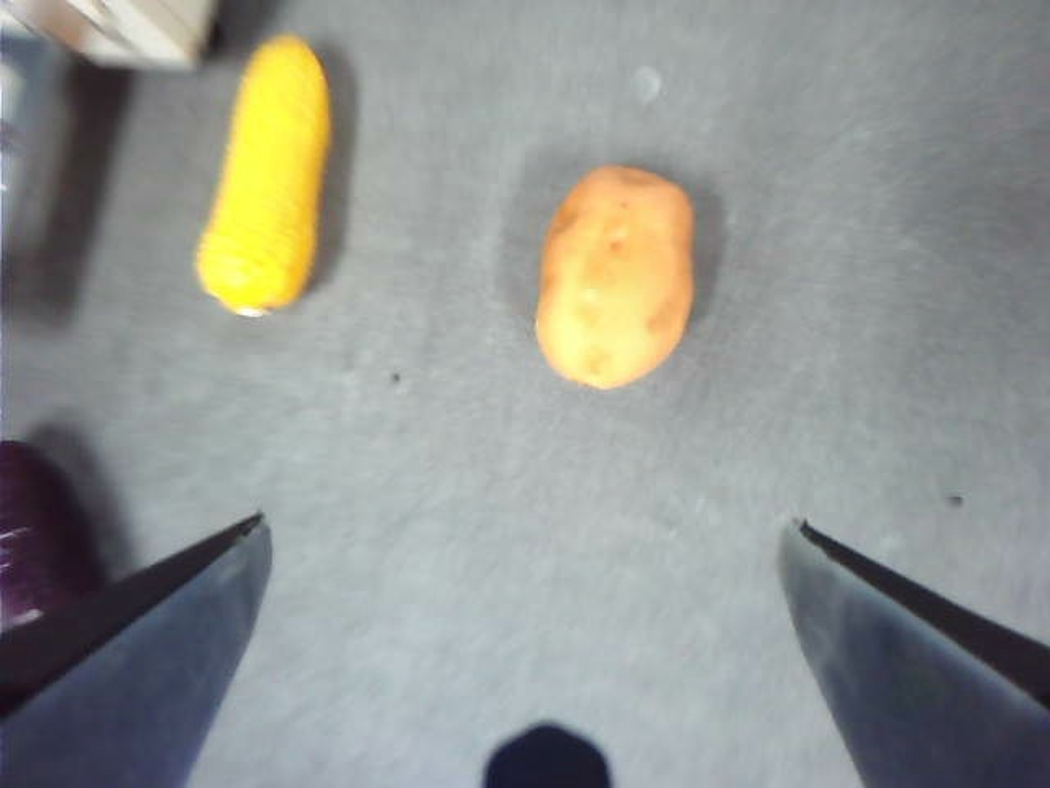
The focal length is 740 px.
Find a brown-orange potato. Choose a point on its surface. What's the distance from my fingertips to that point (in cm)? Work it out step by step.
Where the fingertips would meet: at (537, 534), depth ≈ 13.4 cm
Brown-orange potato: at (616, 274), depth ≈ 28.4 cm
Ahead = object depth − fingertip depth = 28.4 − 13.4 = 15.0 cm
Right of the fingertips ≈ 3.0 cm
Down from the fingertips ≈ -7.1 cm
Total distance = √(ahead² + right² + down²) = √(15.0² + 3.0² + (-7.1)²) = 16.9 cm
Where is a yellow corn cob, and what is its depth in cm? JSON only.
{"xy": [264, 178], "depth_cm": 32.9}
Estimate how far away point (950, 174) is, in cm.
32.4
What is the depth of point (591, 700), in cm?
32.0
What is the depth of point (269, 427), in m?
0.354
